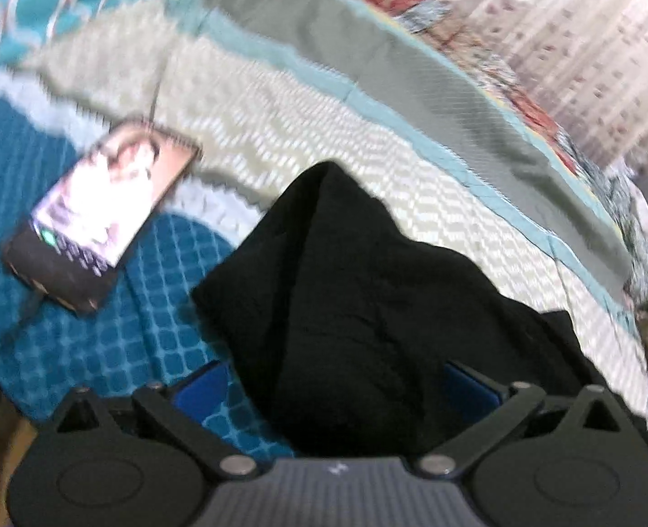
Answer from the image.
[INFO] the surface at 620,273 camera distance: 67 cm
[INFO] closer: the surface at 551,54 or the surface at 518,224: the surface at 518,224
[INFO] the surface at 587,137 camera range: 110 cm
[INFO] the surface at 524,212 vs the surface at 139,227 farther: the surface at 524,212
[INFO] the surface at 210,303 z distance from camera: 15 cm
